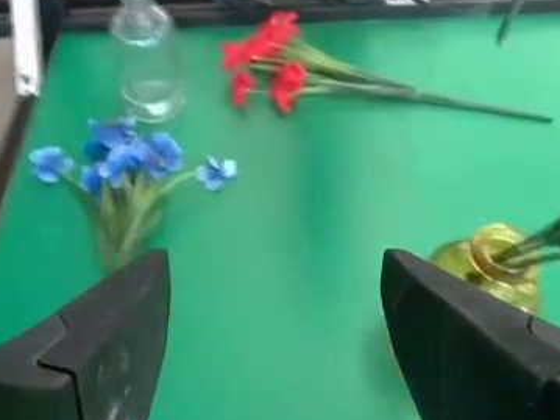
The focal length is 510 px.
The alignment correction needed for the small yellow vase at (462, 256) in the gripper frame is 11.3 centimeters to the right and 7.4 centimeters down.
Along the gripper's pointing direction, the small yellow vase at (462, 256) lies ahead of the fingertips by 14.5 centimeters.
